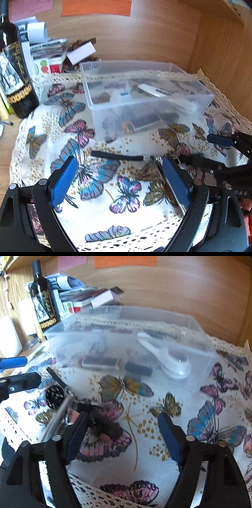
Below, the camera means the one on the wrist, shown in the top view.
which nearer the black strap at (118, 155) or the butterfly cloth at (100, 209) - the butterfly cloth
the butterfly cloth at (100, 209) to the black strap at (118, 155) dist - 80 millimeters
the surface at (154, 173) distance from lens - 156 millimeters
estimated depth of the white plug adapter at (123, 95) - 202 millimeters
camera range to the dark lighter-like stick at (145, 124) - 190 millimeters
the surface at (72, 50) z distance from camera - 235 millimeters
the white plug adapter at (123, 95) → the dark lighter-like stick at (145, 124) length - 63 millimeters
